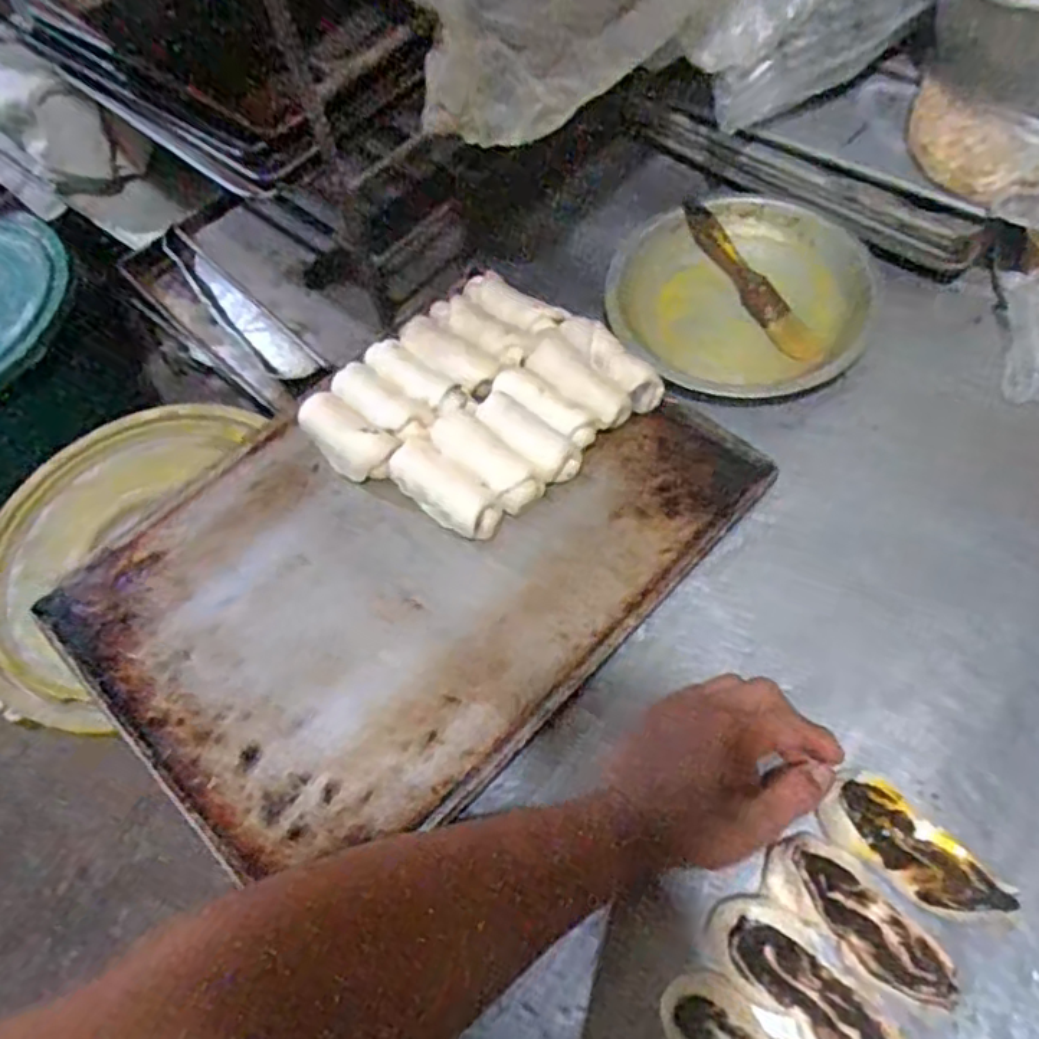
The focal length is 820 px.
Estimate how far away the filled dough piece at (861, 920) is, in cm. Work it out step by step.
Edge pixels: (774, 847), (957, 1001)
True span ~ 13.2 cm
Span in pixels = sqrt((957 - 774)**2 + (1001 - 847)**2) = 239 px
Distance from the camera = focal length * true span / span in pixels = 820 * 13.2 / 239 = 45.3 cm
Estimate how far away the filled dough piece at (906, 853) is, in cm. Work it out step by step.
Edge pixels: (838, 776), (1014, 912)
True span ~ 12.4 cm
Span in pixels = sqrt((1014 - 838)**2 + (912 - 776)**2) = 222 px
Distance from the camera = focal length * true span / span in pixels = 820 * 12.4 / 222 = 45.8 cm
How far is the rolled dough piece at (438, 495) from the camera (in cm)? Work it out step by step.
Edge pixels: (393, 453), (495, 532)
True span ~ 9.5 cm
Span in pixels = sqrt((495 - 393)**2 + (532 - 453)**2) = 129 px
Distance from the camera = focal length * true span / span in pixels = 820 * 9.5 / 129 = 60.4 cm
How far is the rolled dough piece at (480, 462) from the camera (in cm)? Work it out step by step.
Edge pixels: (438, 417), (532, 501)
True span ~ 9.4 cm
Span in pixels = sqrt((532 - 438)**2 + (501 - 417)**2) = 126 px
Distance from the camera = focal length * true span / span in pixels = 820 * 9.4 / 126 = 61.2 cm
